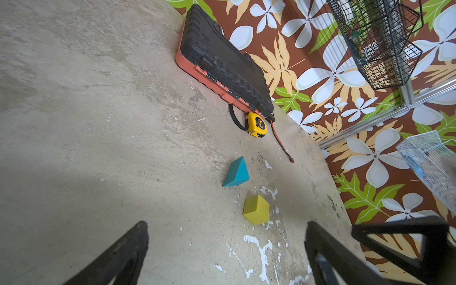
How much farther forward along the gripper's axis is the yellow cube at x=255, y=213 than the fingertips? about 11.3 cm
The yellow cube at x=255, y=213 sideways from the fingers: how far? 4.7 cm to the right
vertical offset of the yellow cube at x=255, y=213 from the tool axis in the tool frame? 11.7 cm down
